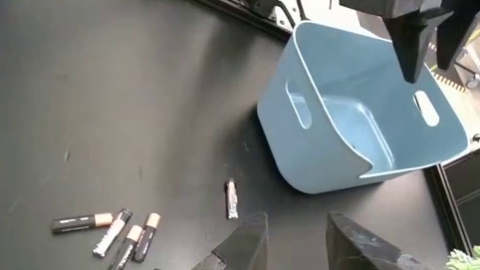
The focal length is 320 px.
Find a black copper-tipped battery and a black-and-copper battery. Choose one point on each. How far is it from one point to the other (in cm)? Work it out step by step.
Black copper-tipped battery: at (152, 221), depth ≈ 28.8 cm
Black-and-copper battery: at (86, 221), depth ≈ 26.2 cm
Gap in the image plane ≈ 4.6 cm
Depth gap = 28.8 − 26.2 = 2.6 cm
Distance = √(gap in the image plane² + depth gap²) = √(4.6² + 2.6²) = 5.3 cm
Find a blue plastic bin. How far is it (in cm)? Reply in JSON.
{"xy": [360, 127], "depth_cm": 54.3}
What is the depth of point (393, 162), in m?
0.541
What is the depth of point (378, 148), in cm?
54.1
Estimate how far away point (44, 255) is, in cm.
24.0
